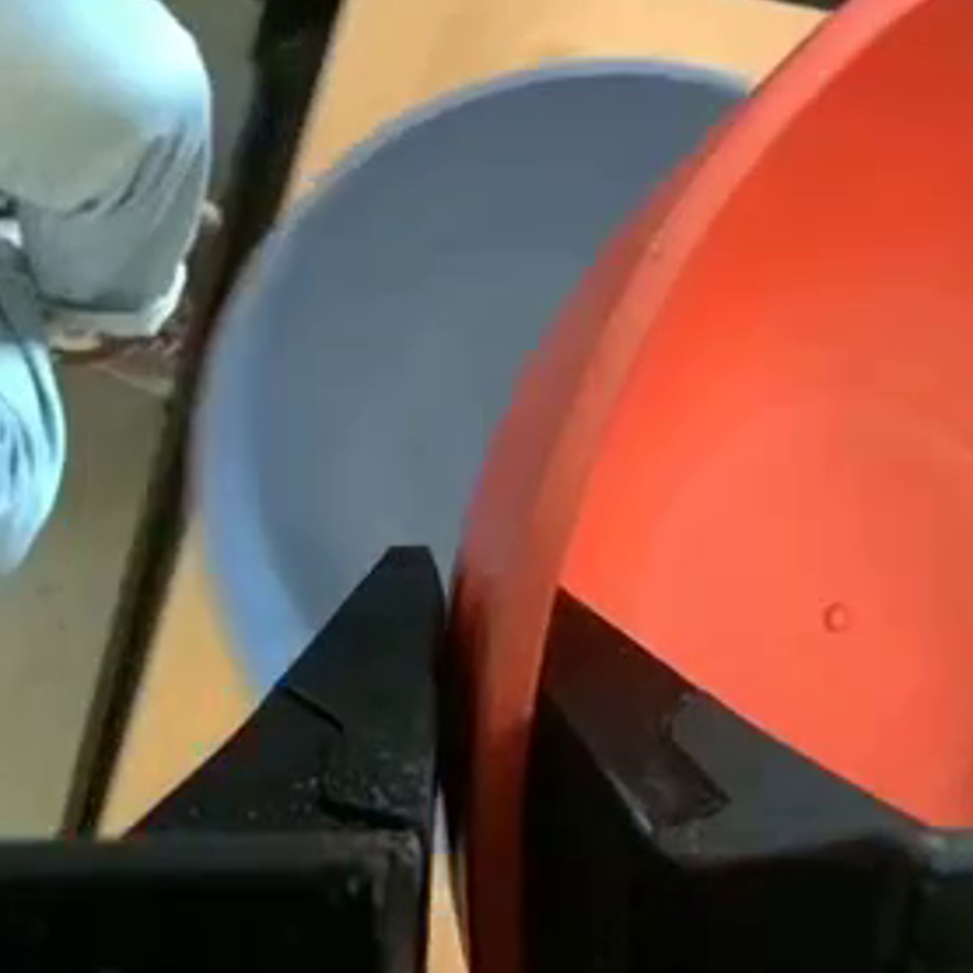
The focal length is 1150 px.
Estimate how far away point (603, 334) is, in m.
0.082
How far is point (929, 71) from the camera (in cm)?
11.2
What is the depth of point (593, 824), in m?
0.066
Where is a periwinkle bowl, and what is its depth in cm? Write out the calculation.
Position in the image: (341, 365)
Edges: (221, 624), (571, 63)
Size in pixels = √((571 − 221)² + (624 − 63)²) = 661 px
Physical size ≈ 12.1 cm
Depth = focal length × physical size ÷ size in pixels = 1150 × 12.1 ÷ 661 = 21.1 cm
